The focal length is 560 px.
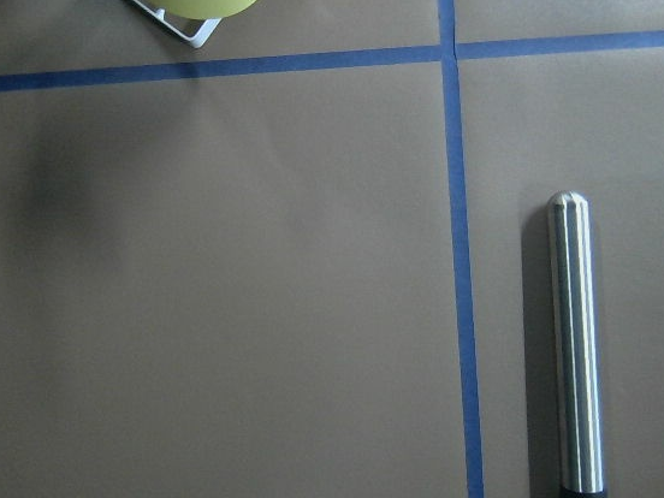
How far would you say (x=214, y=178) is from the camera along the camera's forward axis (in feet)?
1.12

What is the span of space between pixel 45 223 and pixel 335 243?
0.18 meters

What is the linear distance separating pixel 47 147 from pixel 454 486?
32.4cm

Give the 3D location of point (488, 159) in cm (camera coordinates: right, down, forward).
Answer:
(9.5, -5.4, 33.9)

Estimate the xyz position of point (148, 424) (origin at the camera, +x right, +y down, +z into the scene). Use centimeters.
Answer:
(-11.2, 10.7, 34.3)

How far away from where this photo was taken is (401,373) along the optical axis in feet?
1.12

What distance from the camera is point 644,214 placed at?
338 millimetres

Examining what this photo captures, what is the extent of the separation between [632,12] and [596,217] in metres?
0.13

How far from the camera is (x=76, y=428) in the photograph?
0.34m

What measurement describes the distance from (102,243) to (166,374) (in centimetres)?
8.9

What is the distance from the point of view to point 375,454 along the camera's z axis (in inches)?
13.44

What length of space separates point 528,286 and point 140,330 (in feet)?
0.78

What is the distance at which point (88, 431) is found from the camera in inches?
13.54

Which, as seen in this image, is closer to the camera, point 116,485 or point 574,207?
point 574,207

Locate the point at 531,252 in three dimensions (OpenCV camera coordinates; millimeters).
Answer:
(121, 2, 339)

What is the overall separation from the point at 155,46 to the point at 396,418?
10.62 inches

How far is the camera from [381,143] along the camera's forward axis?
1.116ft

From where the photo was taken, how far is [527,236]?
1.112ft

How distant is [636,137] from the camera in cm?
33.7
